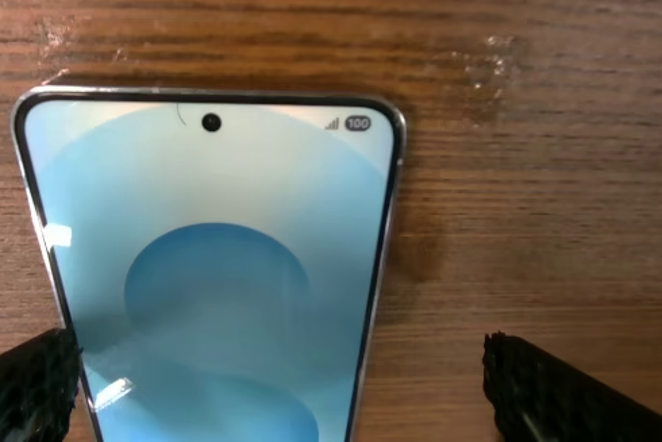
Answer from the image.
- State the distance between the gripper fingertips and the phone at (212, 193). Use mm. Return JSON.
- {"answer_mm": 39}
